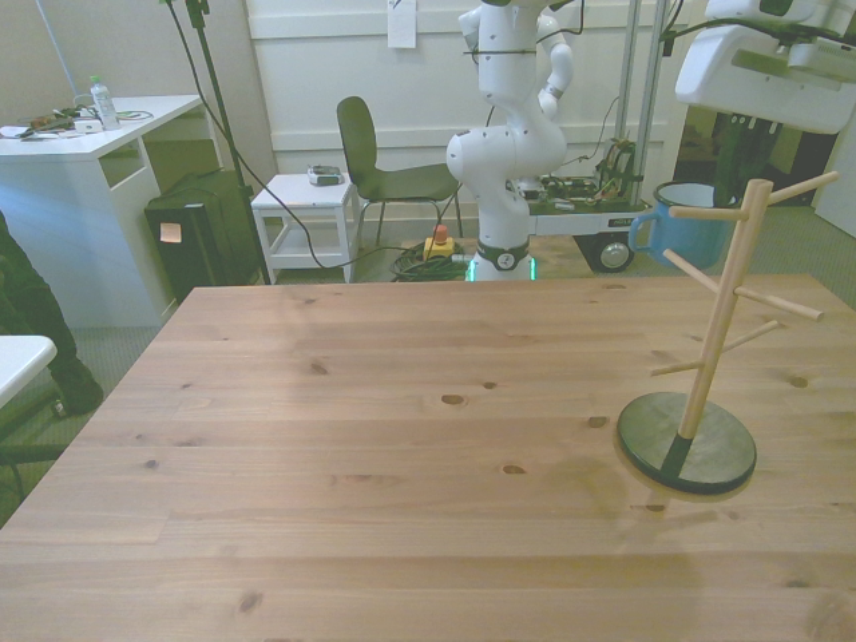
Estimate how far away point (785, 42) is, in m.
0.505
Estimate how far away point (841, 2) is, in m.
0.473
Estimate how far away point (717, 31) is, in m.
0.498
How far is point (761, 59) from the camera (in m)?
0.510
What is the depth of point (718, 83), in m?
0.508
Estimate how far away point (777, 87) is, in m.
0.523
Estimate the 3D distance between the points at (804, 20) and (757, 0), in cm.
5.2
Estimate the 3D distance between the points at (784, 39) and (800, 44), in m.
0.017
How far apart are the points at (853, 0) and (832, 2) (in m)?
0.023
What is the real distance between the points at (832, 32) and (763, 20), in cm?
6.9
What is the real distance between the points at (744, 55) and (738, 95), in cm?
3.6
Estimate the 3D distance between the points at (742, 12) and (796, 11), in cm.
4.8
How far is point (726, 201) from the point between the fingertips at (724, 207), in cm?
1.7
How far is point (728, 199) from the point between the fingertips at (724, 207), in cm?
1.7
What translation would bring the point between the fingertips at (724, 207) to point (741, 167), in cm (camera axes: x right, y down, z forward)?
0.2, -3.7, -2.9
